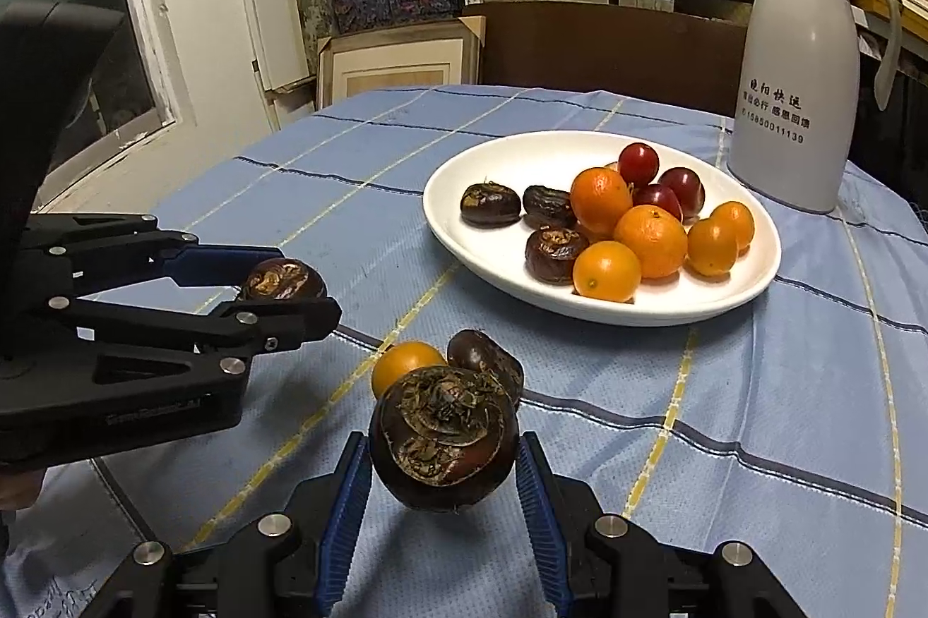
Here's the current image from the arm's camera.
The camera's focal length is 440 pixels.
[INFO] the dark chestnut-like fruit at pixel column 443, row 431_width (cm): 4.0
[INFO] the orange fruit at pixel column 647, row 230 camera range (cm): 22.5
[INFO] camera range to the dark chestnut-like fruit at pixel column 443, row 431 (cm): 10.8
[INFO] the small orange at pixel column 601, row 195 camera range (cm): 25.0
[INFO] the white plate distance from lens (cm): 36.5
